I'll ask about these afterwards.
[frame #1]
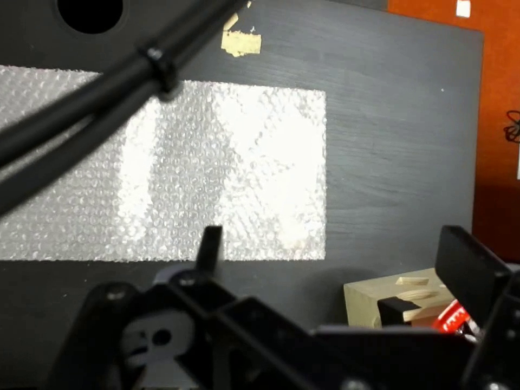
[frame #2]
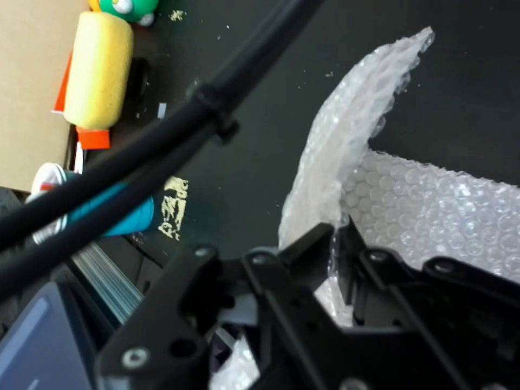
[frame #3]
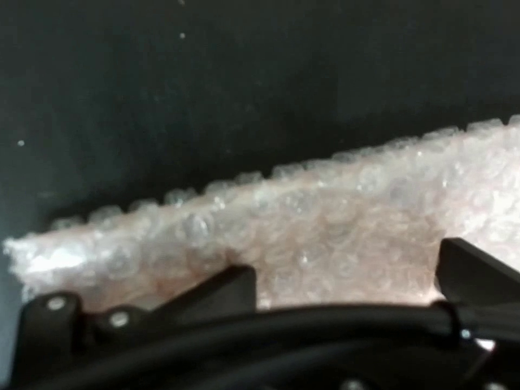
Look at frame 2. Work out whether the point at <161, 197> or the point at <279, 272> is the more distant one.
The point at <161, 197>.
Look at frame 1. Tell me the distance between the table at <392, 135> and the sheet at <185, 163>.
Roughly 27.7 centimetres.
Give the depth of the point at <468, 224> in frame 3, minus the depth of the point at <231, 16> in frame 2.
-28.4 centimetres.
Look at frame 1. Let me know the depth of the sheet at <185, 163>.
Roughly 47.6 centimetres.
